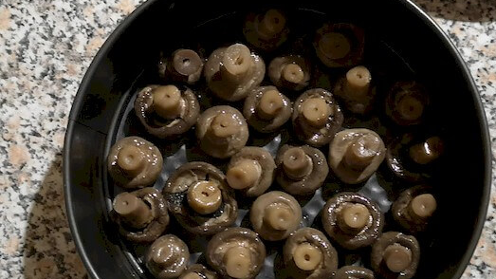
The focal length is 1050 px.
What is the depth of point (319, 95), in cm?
70.9
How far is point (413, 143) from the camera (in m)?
0.703
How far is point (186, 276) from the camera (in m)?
0.683
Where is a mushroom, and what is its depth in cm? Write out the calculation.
Pixel: (200, 198)
Edges: (174, 171), (227, 227)
Size in pixels = √((227 − 174)² + (227 − 171)²) = 77 px
True size ≈ 5.1 cm
Distance = focal length × true size ÷ size in pixels = 1050 × 5.1 ÷ 77 = 69.5 cm
